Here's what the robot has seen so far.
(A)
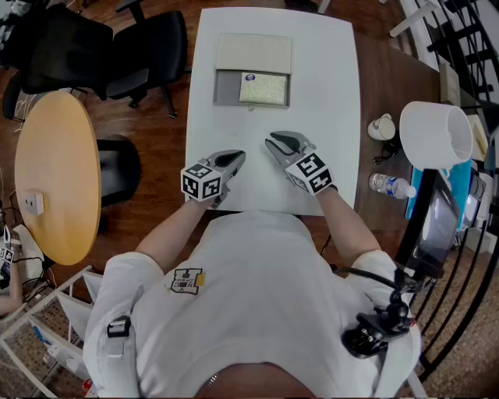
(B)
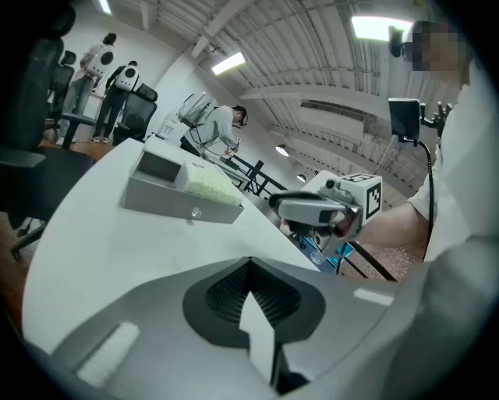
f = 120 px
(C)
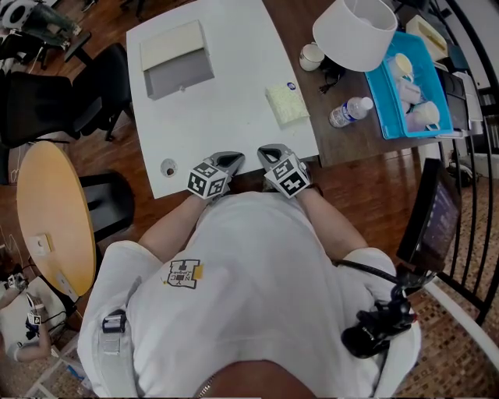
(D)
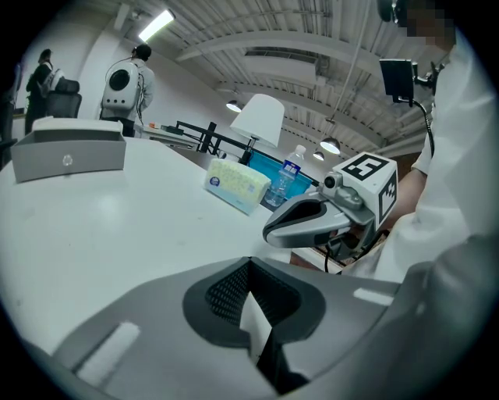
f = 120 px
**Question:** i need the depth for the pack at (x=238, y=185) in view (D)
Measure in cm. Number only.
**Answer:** 25

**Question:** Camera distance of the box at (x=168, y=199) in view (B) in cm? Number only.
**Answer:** 17

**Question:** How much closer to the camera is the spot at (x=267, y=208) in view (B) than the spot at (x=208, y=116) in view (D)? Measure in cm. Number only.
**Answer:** 282

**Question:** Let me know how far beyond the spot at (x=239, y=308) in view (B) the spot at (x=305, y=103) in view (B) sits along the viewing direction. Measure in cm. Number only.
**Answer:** 201

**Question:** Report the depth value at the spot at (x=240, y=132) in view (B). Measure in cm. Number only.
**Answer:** 396

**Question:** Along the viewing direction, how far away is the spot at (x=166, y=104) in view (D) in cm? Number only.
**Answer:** 249

